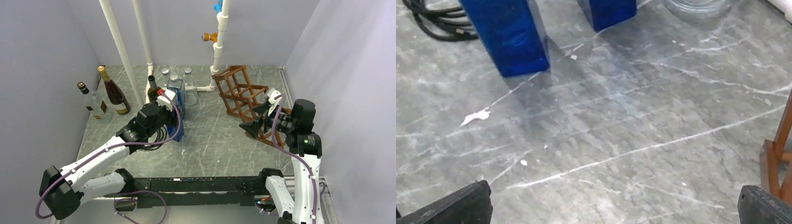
Prompt: Estimate depth: the point at x=556, y=173. [centimetres]
Response: roughly 45.4cm

Prompt: Depth reading at the tall blue bottle located at x=494, y=1 (centimetres)?
Response: roughly 41.4cm

Prompt: What's the as-the-crow-flies distance from the point at x=556, y=173 to the point at x=489, y=44 (centimetres)?
Response: roughly 15.2cm

Prompt: Could you estimate how far the point at x=521, y=80 is from the camera (centimetres)?
Response: roughly 51.4cm

Prompt: how far the tall blue bottle located at x=494, y=1 from the point at x=680, y=35
[centimetres]
Response: roughly 22.4cm

Prompt: In this picture, how far from the camera is the point at x=505, y=66 (centimetres)?
Response: roughly 49.3cm

Prompt: What distance separates the point at x=427, y=188 from the camera (centimetres)?
Response: roughly 46.5cm

Prompt: From where this photo was taken, how far away is the point at x=699, y=118 (centimetres)?
Response: roughly 46.4cm

